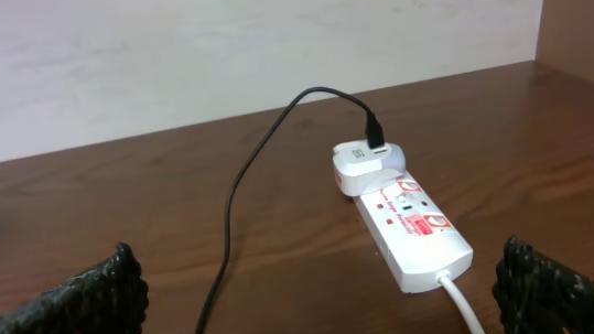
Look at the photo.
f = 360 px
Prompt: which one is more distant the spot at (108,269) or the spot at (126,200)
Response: the spot at (126,200)

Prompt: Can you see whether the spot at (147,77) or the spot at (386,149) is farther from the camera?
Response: the spot at (147,77)

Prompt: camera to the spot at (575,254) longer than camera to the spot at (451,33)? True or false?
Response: false

